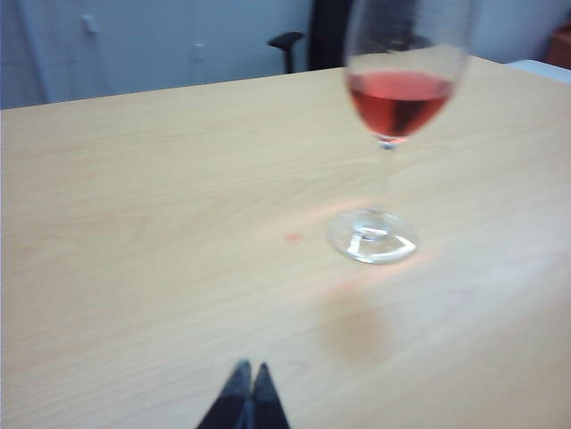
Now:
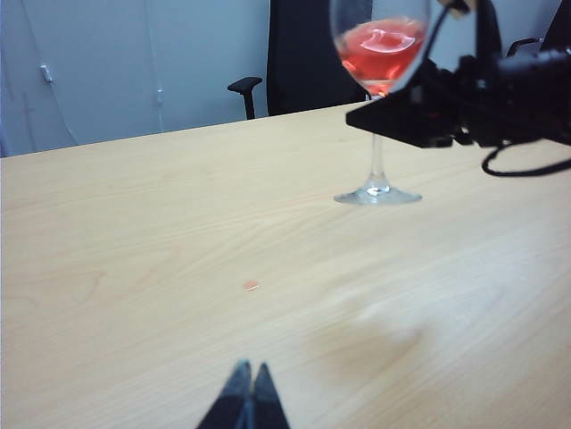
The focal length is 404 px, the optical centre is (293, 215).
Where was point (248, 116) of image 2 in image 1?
[287, 70]
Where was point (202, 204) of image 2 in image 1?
[244, 156]
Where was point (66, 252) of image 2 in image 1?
[111, 196]
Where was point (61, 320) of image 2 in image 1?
[107, 261]
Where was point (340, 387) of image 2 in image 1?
[386, 345]
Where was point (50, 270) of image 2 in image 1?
[96, 213]
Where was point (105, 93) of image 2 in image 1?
[145, 45]
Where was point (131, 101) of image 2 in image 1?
[170, 54]
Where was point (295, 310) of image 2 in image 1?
[339, 266]
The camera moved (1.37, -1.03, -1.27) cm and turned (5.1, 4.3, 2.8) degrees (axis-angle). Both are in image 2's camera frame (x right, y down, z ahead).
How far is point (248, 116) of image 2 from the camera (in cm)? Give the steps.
In image 1: (287, 70)
Lens distortion: small
Corrected for the turn = (287, 70) rotated by (-5.1, -4.3, -2.8) degrees = (251, 110)
Parallax in y = 110 − 116 = -6 px, too small to triangulate
Depth by eye ≈ 183.8 cm
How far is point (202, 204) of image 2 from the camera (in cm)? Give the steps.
In image 1: (244, 156)
Lens distortion: small
Corrected for the turn = (244, 156) rotated by (-5.1, -4.3, -2.8) degrees = (211, 195)
Parallax in x = 211 − 202 = 9 px, too small to triangulate
Depth by eye ≈ 48.8 cm
